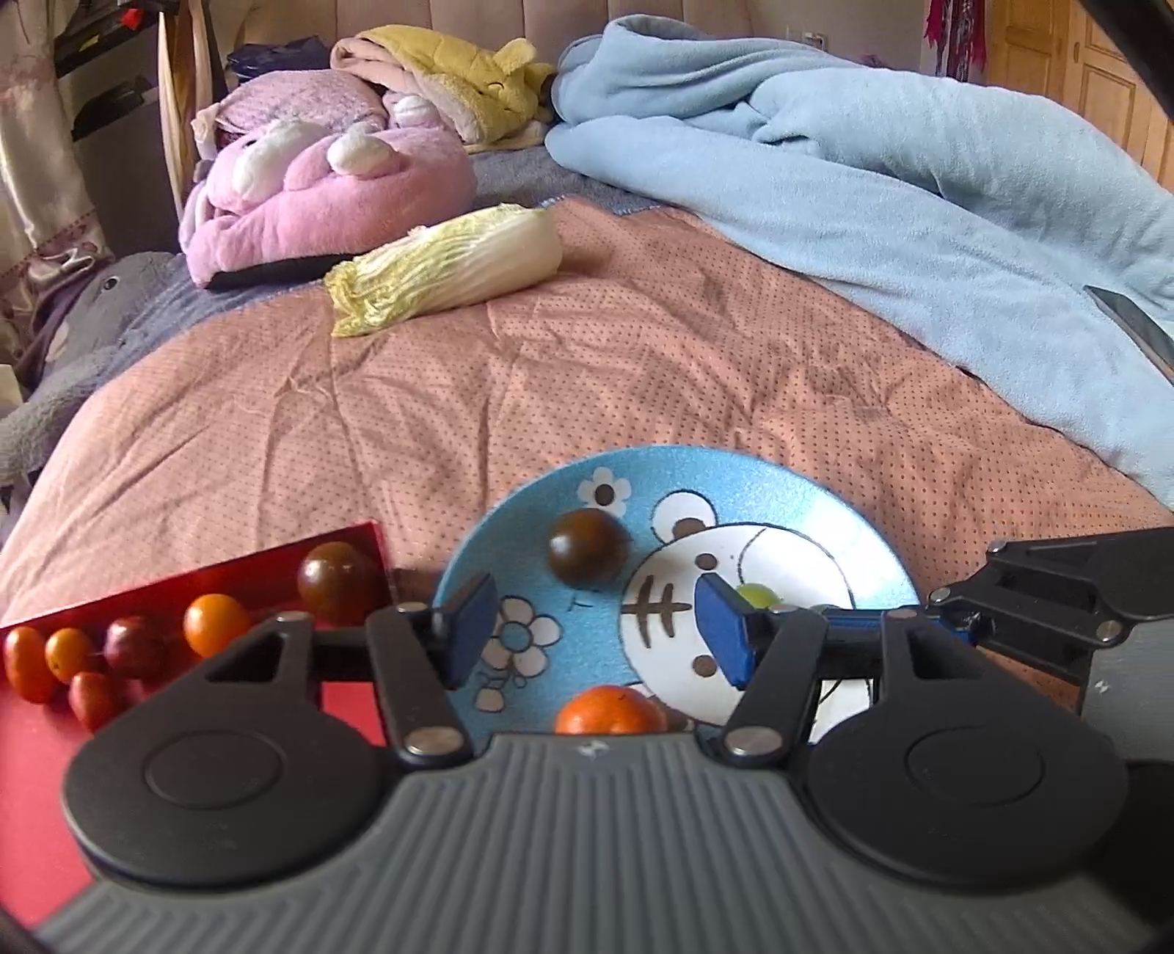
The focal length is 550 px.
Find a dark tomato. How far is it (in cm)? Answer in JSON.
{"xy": [588, 547], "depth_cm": 22.7}
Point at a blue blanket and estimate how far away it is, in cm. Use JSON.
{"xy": [918, 162], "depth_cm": 42.0}
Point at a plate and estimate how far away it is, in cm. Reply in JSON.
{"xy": [830, 507], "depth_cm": 24.6}
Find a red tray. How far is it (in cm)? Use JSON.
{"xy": [345, 705], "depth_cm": 19.0}
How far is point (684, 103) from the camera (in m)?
0.68
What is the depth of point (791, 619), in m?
0.10
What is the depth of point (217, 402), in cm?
35.1
